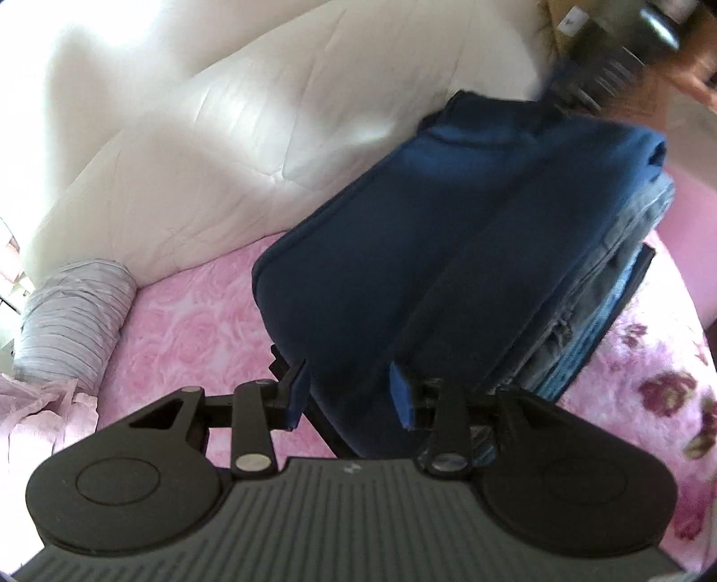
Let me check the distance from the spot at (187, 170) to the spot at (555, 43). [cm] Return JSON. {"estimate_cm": 56.4}
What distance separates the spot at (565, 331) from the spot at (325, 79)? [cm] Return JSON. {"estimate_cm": 40.8}
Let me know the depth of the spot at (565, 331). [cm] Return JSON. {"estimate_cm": 15.8}
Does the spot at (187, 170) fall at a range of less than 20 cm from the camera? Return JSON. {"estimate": false}
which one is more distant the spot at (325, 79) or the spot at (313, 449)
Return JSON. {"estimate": "spot at (325, 79)"}
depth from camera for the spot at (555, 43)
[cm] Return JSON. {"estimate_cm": 26.6}
